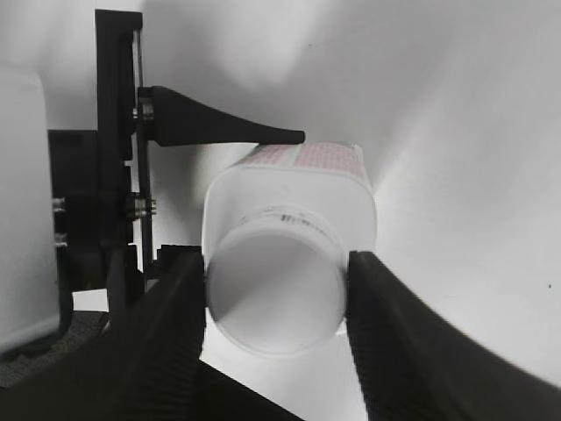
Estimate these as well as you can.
How far from the tips of my gripper is the cap at (275,295)? In metres, please. Digits only.
=> 0.007
